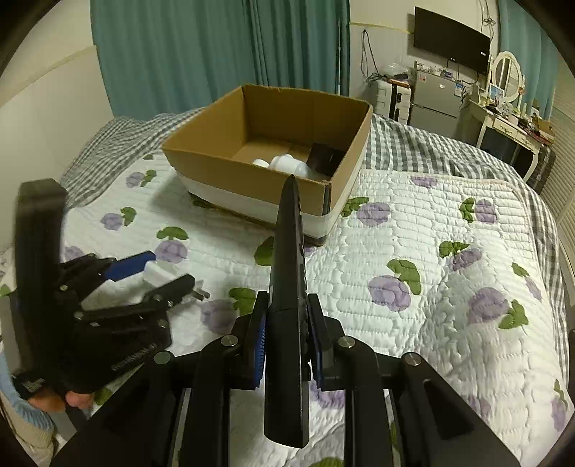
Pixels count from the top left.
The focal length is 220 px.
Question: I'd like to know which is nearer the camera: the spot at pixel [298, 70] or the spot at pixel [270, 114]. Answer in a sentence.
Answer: Depth-wise, of the spot at pixel [298, 70] and the spot at pixel [270, 114], the nearer is the spot at pixel [270, 114].

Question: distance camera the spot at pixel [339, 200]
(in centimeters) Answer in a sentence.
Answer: From where the picture was taken, the spot at pixel [339, 200] is about 22.3 cm away.

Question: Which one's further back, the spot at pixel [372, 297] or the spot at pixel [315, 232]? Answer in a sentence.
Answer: Between the spot at pixel [315, 232] and the spot at pixel [372, 297], the one that lies farther from the camera is the spot at pixel [315, 232].

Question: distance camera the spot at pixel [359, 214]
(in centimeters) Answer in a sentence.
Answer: From the viewpoint of this photo, the spot at pixel [359, 214] is 27.7 cm away.

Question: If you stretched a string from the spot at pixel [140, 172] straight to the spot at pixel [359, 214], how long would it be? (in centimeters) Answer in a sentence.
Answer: The actual distance between the spot at pixel [140, 172] and the spot at pixel [359, 214] is close to 39.9 cm.

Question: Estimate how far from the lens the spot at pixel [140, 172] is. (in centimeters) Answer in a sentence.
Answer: In camera coordinates, the spot at pixel [140, 172] has a depth of 34.9 cm.

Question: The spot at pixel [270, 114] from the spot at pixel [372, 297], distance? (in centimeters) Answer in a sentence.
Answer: The distance of the spot at pixel [270, 114] from the spot at pixel [372, 297] is about 32.0 cm.

